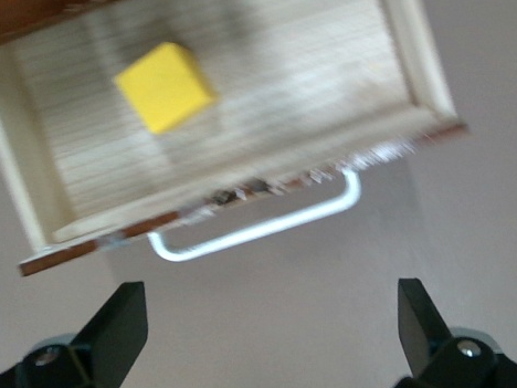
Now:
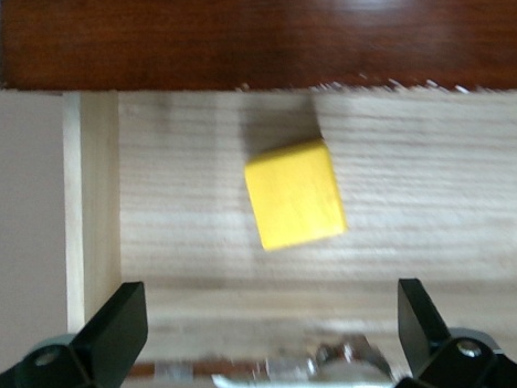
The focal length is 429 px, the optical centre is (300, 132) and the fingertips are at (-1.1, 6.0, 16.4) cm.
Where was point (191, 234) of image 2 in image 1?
[116, 160]
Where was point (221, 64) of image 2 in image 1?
out of view
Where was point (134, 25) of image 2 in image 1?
out of view
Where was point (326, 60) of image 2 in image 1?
out of view
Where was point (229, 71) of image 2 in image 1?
out of view
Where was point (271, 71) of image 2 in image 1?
out of view
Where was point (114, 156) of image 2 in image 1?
[34, 119]
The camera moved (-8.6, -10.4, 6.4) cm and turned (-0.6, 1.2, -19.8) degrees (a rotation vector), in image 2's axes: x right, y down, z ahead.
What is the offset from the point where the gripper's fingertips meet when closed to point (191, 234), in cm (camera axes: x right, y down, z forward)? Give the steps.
In image 1: (116, 160)
Lens distortion: small
Corrected for the turn = (116, 160) rotated by (0.6, -1.2, 19.8) degrees = (108, 90)
Disparity in y = 90 - 234 = -144 px
Pixels from centre = 90 - 132 = -42 px
Depth = (focal length * move down - pixels from centre * move ahead) / disparity = (429 * (-10.4) - (-42) * 6.4) / (-144) = (-4461.6 - (-268.8)) / (-144) = -4192.8 / (-144) = 29.1 cm
Right of the camera = (x - centre x) * depth / focal length = (191 - 300) * 29.1 / 429 = -7.4 cm
Down from the camera = (y - centre y) * depth / focal length = (234 - 132) * 29.1 / 429 = 6.9 cm
Offset = (right, down, depth) - fingertips = (-7.4, 6.9, 29.1) - (-1.1, 6.0, 16.4) = (-6.3, 0.9, 12.7) cm
Is that point where the fingertips would close? no
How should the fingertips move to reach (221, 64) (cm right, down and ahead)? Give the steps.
In image 1: out of view, so can't triangulate
Estimated depth: about 19.6 cm
Right of the camera = (x - centre x) * depth / focal length = (221 - 300) * 19.6 / 429 = -3.6 cm
Down from the camera = (y - centre y) * depth / focal length = (64 - 132) * 19.6 / 429 = -3.1 cm
Offset = (right, down, depth) - fingertips = (-3.6, -3.1, 19.6) - (-1.1, 6.0, 16.4) = (-2.5, -9.1, 3.2) cm
Is that point where the fingertips would close? no
